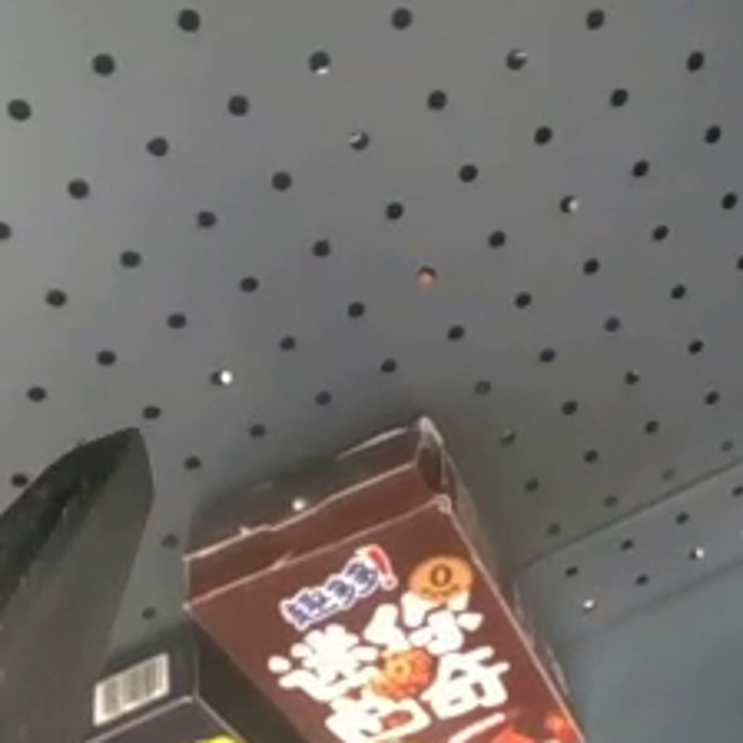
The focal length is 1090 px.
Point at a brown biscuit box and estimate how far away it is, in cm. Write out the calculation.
Location: (346, 595)
Endpoints: (262, 692), (496, 575)
Apparent size = √((496 − 262)² + (692 − 575)²) = 262 px
True size ≈ 9.4 cm
Distance = focal length × true size / apparent size = 1090 × 9.4 / 262 = 39.1 cm
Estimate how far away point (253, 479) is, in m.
0.383
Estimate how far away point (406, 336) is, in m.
0.361
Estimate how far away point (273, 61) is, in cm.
29.2
